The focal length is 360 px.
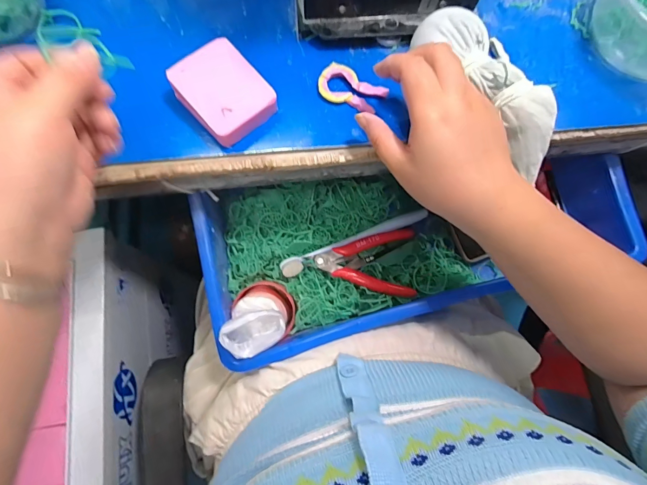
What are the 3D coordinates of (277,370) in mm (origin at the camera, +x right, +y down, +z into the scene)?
(-45, 124, 346)

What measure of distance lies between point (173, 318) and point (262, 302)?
0.312 meters

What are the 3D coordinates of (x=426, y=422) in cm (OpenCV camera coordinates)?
(6.2, 10.8, 21.3)

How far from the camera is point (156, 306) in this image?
0.555m

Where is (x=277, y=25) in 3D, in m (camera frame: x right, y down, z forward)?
(-0.041, -0.197, 0.322)

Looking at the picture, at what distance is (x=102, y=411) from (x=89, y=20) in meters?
0.386

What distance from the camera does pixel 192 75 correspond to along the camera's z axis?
0.910 feet

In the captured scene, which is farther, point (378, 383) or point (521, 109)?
point (378, 383)

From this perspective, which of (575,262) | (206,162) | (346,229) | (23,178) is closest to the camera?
(23,178)

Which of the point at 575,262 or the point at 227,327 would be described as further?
the point at 227,327

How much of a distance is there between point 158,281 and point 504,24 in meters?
0.563

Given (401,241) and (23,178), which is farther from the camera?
(401,241)

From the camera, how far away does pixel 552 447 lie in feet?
0.610

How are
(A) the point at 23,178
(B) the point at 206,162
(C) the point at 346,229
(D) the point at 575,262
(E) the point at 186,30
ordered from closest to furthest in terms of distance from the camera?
(A) the point at 23,178
(D) the point at 575,262
(B) the point at 206,162
(E) the point at 186,30
(C) the point at 346,229

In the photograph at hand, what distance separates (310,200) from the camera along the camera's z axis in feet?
1.360

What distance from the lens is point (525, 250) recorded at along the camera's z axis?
0.237 meters

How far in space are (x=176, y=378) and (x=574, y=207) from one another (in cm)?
50.9

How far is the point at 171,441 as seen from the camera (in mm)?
383

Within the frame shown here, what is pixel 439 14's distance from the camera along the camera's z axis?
27.7 cm

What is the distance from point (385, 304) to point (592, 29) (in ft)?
1.038

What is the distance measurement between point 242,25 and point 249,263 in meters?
0.233

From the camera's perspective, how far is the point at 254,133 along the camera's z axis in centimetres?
29.4

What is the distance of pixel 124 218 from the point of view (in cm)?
47.1
